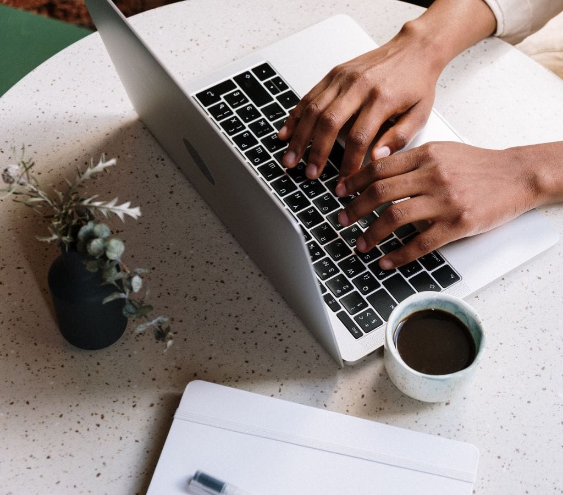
Which sits closer to the camera, the shift key @ column 253, row 88 or the white ceramic mug @ column 422, row 379, in this frame?
The white ceramic mug

More than 6cm wide: is that true of the white ceramic mug @ column 422, row 379? Reply YES or NO.
YES

Pick the farther one: the laptop keyboard @ column 321, row 205 or the black ceramic vase @ column 84, row 304.
The laptop keyboard

Real size comparison: the laptop keyboard @ column 321, row 205 versus the shift key @ column 253, row 88. Which is bigger?
The laptop keyboard

camera to the keyboard key @ column 215, row 93 distance pls
Measure in centimeters.
Around 92.0cm

